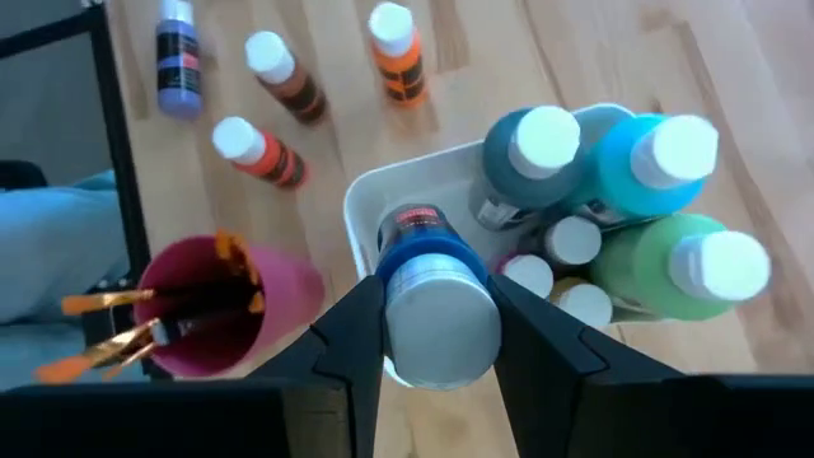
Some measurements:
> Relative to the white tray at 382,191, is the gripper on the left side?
No.
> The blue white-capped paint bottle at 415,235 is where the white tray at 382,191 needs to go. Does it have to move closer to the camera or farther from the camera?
Closer.
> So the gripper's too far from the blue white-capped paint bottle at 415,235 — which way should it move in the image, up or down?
Up.
